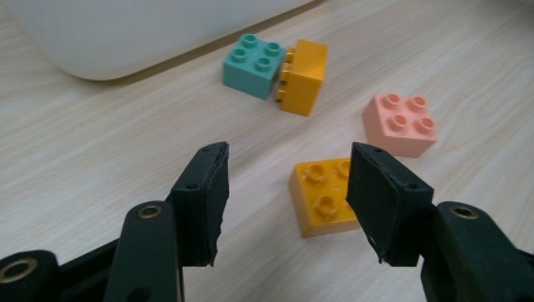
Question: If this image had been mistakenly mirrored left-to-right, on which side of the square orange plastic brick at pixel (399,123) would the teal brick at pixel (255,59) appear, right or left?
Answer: right

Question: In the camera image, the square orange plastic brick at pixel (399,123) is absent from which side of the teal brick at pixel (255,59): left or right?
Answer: left

